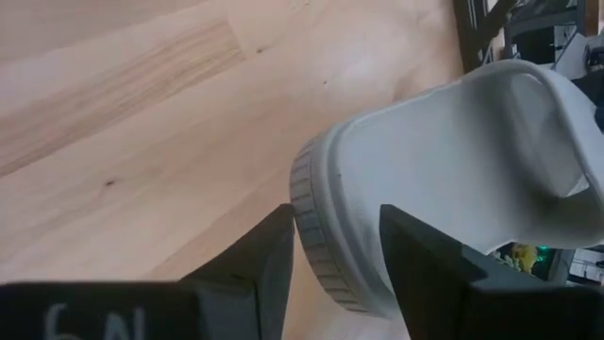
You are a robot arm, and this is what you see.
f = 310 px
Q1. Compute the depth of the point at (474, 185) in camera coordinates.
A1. ~16.7 centimetres.

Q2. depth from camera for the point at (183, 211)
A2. ~21.8 centimetres.

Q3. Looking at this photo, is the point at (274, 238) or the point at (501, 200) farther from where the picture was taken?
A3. The point at (501, 200).

